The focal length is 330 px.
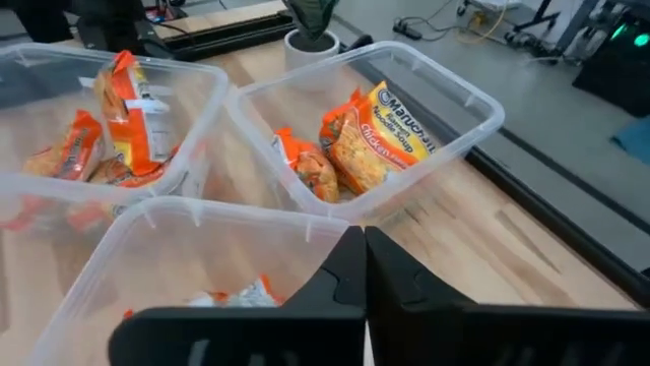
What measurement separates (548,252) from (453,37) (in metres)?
3.01

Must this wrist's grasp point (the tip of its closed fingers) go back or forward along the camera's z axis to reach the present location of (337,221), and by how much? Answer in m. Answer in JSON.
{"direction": "forward", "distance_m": 0.142}

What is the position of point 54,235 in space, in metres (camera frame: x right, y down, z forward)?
(-0.314, 0.057, 0.374)

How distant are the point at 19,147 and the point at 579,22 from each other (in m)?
3.65

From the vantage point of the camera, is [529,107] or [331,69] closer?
[331,69]

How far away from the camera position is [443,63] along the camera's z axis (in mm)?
2624

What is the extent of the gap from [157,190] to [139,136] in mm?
78

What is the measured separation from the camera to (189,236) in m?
0.27

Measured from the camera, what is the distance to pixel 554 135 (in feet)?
6.97

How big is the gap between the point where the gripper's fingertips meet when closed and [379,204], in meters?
0.17

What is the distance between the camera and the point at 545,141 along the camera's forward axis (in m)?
2.07

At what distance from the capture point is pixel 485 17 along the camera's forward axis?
3168 millimetres

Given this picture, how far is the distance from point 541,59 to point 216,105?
10.725 ft

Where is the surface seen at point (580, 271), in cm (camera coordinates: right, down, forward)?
(30.6, 10.4, 39.5)

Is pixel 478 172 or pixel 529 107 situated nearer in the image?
pixel 478 172

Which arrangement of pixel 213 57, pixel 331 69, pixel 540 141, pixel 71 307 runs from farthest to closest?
pixel 540 141 > pixel 213 57 > pixel 331 69 > pixel 71 307

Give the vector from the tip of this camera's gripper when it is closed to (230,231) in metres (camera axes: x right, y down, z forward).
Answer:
(-0.089, 0.018, 0.157)

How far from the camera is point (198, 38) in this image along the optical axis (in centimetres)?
65.8

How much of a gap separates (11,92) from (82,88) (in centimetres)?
7.2

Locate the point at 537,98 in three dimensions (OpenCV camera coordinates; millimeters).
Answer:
(1540, -642, 2395)

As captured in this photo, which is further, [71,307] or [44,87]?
[44,87]

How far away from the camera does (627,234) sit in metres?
1.64

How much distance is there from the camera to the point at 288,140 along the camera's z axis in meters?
0.38

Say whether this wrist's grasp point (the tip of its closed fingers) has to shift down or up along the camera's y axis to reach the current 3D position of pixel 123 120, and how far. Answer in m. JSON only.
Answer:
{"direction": "up", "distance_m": 0.079}

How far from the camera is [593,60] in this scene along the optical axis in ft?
8.00

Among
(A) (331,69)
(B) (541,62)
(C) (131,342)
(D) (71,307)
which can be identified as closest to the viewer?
(C) (131,342)

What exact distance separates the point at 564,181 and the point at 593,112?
0.88 meters
